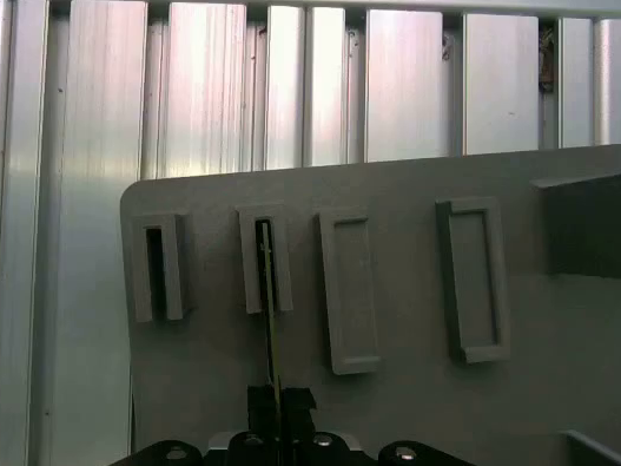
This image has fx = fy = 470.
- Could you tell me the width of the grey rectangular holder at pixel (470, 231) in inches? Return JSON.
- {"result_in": 0.8}
